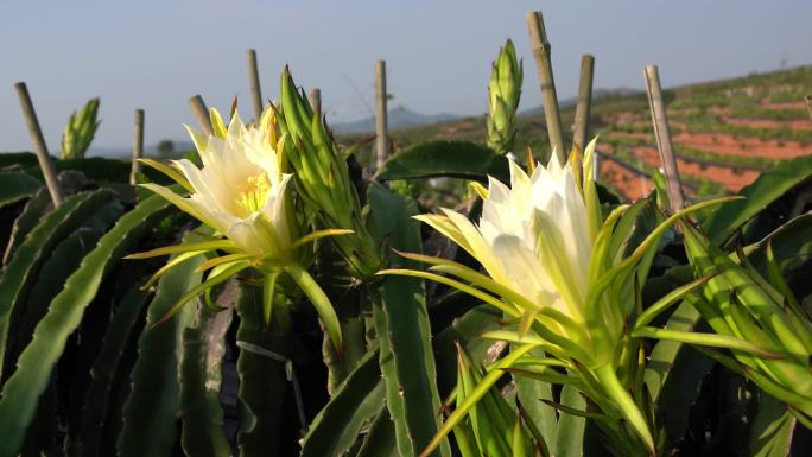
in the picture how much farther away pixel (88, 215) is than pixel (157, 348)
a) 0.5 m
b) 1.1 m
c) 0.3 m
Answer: a)
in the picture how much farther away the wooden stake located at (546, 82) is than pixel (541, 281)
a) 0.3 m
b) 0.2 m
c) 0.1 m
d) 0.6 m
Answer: d)
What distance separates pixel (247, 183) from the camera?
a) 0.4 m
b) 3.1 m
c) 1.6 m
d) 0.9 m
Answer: b)
